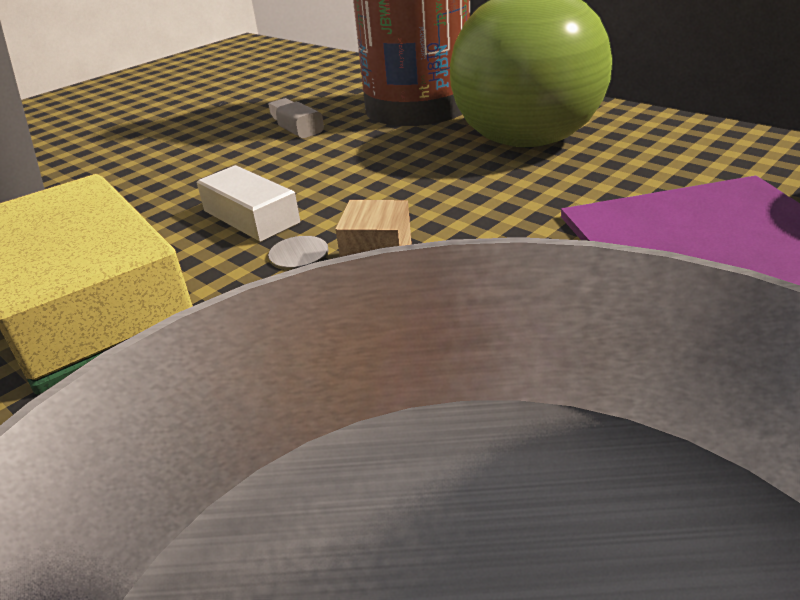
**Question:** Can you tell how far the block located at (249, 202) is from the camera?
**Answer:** 29.8 cm

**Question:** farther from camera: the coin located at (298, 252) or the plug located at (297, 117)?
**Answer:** The plug

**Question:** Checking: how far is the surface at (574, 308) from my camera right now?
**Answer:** 19.7 cm

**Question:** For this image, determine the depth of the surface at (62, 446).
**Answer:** 15.8 cm

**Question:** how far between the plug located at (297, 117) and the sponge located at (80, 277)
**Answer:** 20.7 cm

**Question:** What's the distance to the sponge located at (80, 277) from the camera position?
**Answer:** 22.3 cm

